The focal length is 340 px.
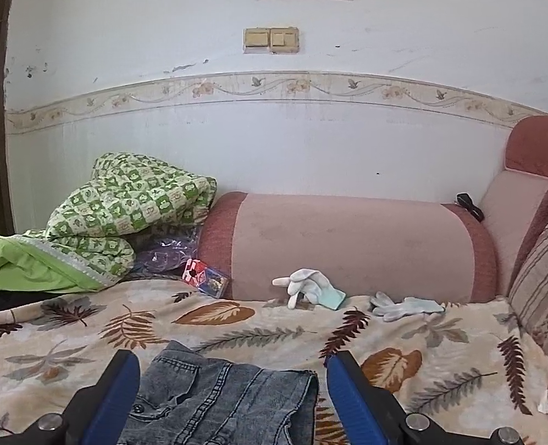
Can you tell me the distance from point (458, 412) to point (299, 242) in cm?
52.0

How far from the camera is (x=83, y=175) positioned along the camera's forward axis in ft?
3.60

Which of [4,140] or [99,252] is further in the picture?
[4,140]

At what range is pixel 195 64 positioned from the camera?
39.43 inches

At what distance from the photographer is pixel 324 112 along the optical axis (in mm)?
1007

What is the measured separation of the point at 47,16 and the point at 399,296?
1.60 metres

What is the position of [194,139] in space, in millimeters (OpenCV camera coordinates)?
(-249, -273, 1049)

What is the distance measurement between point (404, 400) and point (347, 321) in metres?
0.27

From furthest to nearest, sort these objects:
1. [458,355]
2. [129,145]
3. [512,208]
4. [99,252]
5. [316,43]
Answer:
[129,145] > [316,43] > [512,208] > [99,252] > [458,355]

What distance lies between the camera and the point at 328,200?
96.5 cm

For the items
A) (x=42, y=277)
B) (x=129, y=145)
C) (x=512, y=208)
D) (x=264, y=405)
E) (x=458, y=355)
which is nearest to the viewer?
(x=264, y=405)

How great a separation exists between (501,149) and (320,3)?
0.77 m

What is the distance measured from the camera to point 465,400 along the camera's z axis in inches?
16.17

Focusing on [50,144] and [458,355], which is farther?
[50,144]

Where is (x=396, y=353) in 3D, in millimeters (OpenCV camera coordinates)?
(229, 230, 554)

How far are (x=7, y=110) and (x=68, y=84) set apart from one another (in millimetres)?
298

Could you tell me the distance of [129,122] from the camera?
105.1 centimetres

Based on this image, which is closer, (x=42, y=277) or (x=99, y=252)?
(x=42, y=277)

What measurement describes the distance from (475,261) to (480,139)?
474 mm

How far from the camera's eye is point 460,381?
0.46m

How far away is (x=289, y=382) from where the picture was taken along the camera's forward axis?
1.273 feet

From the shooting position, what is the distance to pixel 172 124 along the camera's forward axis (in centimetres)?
104.4

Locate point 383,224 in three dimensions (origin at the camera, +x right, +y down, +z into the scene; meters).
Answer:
(0.279, 0.002, 0.825)
